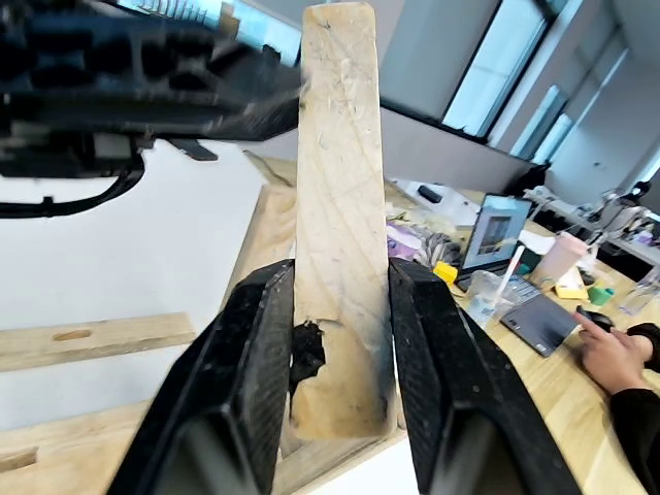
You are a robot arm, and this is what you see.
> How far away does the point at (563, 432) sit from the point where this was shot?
It's about 0.477 metres away.
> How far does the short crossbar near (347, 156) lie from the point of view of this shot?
I'd say 0.104 metres.
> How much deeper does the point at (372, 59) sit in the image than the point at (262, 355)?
About 0.050 metres.
